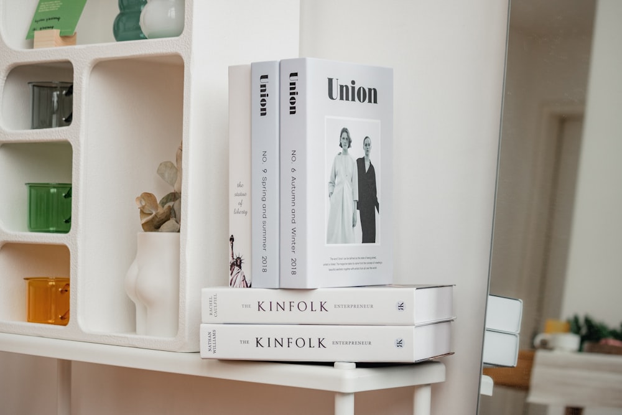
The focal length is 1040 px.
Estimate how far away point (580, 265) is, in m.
1.072
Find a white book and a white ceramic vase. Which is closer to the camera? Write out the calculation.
White book: at (329, 305), depth ≈ 107.3 cm
White ceramic vase: at (155, 283), depth ≈ 120.5 cm
Comparison: 107.3 < 120.5
Answer: white book
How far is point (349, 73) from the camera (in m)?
1.109
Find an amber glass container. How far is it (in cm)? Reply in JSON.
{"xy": [48, 300], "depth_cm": 133.1}
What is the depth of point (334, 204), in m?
1.104
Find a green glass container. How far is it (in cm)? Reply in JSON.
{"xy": [49, 207], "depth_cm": 135.1}
